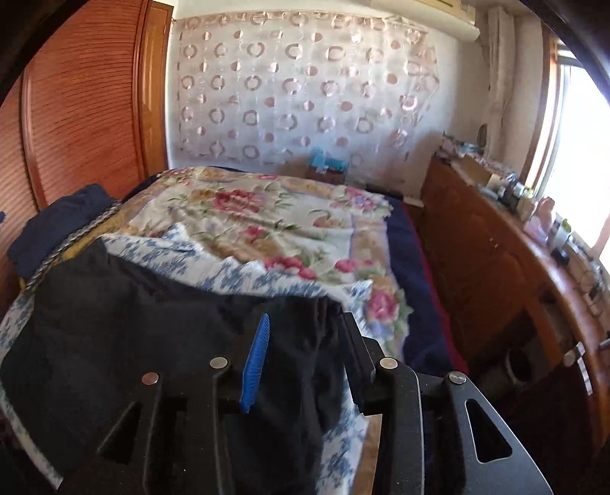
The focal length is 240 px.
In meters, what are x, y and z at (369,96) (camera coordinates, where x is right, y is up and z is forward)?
(0.528, 1.287, 1.515)

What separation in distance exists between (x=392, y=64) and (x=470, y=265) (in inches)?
61.93

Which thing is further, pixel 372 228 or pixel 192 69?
pixel 192 69

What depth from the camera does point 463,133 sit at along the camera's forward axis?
152.1 centimetres

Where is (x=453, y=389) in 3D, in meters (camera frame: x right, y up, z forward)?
(0.051, -0.043, 0.062)

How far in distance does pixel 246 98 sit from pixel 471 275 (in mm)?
2073

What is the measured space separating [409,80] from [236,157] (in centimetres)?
161.7

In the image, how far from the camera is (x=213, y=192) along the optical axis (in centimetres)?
119.7

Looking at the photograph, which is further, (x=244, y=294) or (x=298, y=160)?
(x=298, y=160)

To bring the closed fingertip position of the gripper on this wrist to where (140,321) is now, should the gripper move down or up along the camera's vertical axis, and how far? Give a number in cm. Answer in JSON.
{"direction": "down", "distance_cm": 6.1}

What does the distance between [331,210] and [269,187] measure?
14.90 inches

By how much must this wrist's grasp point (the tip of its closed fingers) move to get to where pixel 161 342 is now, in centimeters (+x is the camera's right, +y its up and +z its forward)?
(-20.9, -8.3, 17.2)

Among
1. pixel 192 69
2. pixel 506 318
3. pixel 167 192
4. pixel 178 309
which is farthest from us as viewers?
pixel 192 69

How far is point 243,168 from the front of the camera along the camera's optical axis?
2.020 m

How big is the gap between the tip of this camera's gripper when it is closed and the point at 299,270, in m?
0.684

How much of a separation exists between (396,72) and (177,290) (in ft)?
6.631

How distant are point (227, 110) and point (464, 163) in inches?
75.01

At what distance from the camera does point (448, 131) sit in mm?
1548

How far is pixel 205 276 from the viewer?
416 mm

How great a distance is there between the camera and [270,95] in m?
1.591

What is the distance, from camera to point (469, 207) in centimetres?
123.8

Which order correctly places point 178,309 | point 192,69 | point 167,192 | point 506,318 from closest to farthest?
1. point 178,309
2. point 506,318
3. point 167,192
4. point 192,69

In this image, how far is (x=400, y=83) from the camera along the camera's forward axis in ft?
4.555

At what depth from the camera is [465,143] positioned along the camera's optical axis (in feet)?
4.476

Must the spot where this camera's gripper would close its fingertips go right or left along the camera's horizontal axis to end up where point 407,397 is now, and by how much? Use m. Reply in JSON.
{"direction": "right", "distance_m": 0.031}

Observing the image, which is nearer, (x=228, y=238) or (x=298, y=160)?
(x=228, y=238)

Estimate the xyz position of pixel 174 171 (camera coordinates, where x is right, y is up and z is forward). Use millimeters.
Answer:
(-813, 576, 1318)
